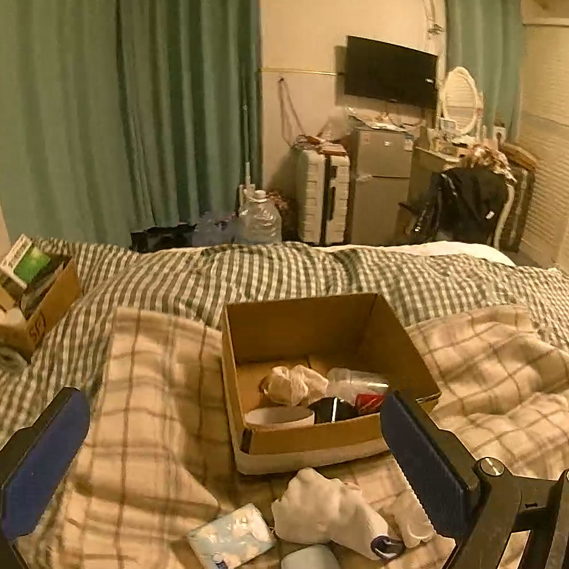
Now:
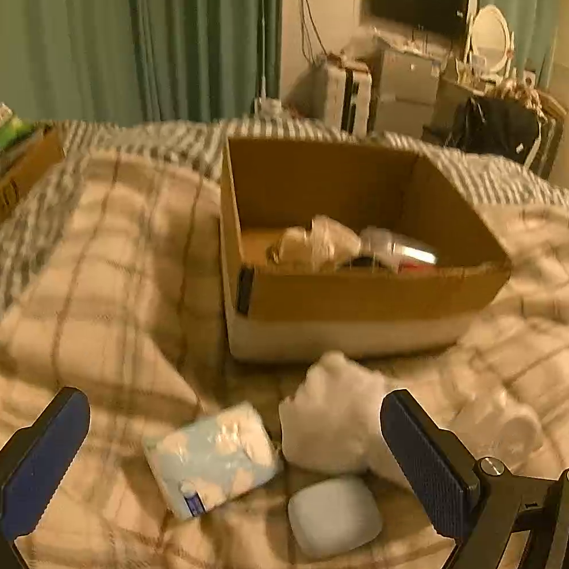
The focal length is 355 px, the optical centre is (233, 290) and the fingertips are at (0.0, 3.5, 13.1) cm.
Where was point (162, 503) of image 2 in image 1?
[201, 568]
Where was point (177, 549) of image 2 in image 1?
out of view
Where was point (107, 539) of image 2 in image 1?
out of view
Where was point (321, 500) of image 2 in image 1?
[301, 559]
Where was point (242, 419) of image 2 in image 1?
[248, 514]
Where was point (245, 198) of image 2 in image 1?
[240, 344]
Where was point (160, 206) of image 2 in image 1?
[175, 356]
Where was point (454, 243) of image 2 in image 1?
[400, 372]
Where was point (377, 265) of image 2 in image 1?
[338, 402]
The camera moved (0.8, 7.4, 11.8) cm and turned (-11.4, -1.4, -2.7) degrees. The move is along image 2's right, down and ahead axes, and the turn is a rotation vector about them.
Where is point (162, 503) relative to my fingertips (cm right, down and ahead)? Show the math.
Same point in image 1: (201, 568)
Lens distortion: too large to triangulate
Depth ≈ 18.2 cm
Right of the camera ≈ -4.3 cm
Down from the camera ≈ 12.8 cm
From the fingertips = (right, down, depth) − fingertips = (-4.3, 12.8, 18.2) − (0.0, 3.5, 13.1) = (-4.3, 9.3, 5.1) cm
Between the fingers? no
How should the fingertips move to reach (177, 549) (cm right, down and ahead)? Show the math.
Same point in image 1: out of view, so can't triangulate
Depth ≈ 16.4 cm
Right of the camera ≈ -3.3 cm
Down from the camera ≈ 15.0 cm
From the fingertips = (right, down, depth) − fingertips = (-3.3, 15.0, 16.4) − (0.0, 3.5, 13.1) = (-3.3, 11.5, 3.3) cm
Between the fingers? no
